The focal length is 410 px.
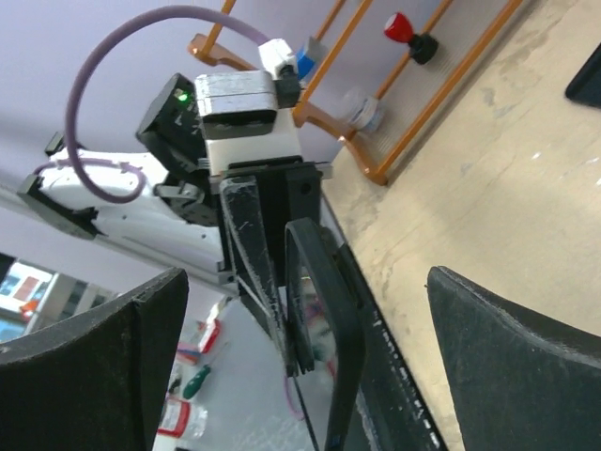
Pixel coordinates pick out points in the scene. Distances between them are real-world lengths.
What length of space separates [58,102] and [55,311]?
66.7 cm

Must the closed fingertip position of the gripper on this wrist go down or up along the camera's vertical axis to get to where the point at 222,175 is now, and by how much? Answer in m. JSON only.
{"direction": "up", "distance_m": 0.049}

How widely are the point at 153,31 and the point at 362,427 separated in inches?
25.33

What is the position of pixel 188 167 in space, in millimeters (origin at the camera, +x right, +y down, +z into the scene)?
(-89, -46, 326)

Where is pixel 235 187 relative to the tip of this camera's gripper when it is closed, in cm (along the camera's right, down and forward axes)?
(-4.2, -4.0, 9.7)

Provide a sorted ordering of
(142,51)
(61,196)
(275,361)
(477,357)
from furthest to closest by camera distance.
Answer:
(142,51)
(275,361)
(61,196)
(477,357)

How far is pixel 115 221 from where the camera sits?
1.737 ft

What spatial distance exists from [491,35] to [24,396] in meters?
0.547

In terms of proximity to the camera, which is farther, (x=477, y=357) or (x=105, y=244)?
(x=105, y=244)

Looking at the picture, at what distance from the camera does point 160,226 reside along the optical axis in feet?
1.740

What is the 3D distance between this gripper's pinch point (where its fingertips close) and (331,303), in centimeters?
1.7

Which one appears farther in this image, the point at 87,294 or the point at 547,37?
the point at 87,294

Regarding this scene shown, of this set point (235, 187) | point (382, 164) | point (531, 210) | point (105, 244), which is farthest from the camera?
point (105, 244)

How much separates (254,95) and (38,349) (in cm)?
17.4

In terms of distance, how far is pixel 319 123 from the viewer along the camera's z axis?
62.6cm

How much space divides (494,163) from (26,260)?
1.011 m

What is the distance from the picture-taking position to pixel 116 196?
429 mm

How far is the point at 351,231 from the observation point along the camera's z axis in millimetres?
602

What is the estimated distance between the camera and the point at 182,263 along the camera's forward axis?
0.874 meters

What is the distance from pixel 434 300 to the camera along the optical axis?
0.142 meters

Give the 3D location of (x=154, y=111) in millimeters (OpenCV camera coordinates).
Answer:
(-105, -82, 296)

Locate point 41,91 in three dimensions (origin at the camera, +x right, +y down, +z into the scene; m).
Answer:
(-0.420, -0.217, 0.672)

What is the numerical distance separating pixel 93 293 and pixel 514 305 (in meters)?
1.206

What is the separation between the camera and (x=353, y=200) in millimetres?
639

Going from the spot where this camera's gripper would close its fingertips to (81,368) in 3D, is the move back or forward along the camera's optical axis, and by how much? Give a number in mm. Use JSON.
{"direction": "back", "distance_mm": 68}

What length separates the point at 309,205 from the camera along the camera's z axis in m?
0.259

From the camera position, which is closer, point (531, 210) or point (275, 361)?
point (531, 210)
